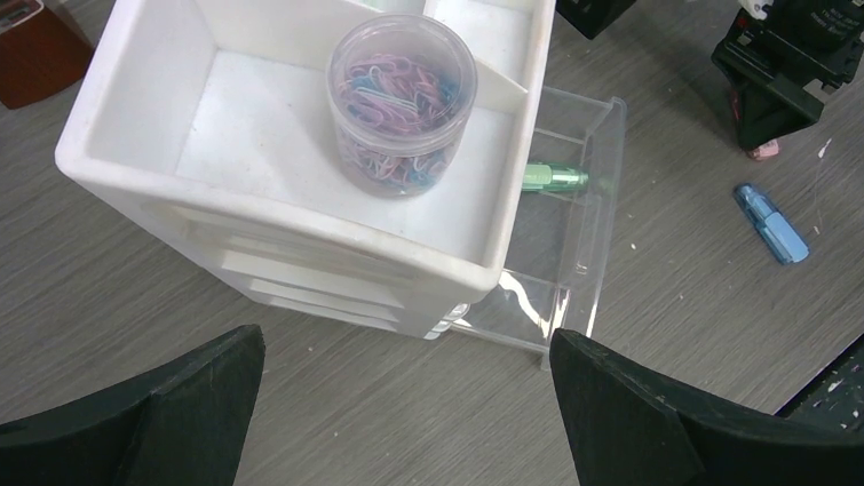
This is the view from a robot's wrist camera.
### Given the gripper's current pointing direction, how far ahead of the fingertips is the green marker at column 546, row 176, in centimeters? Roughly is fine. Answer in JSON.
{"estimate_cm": 27}

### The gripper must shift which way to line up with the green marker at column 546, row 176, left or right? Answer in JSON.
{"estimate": "right"}

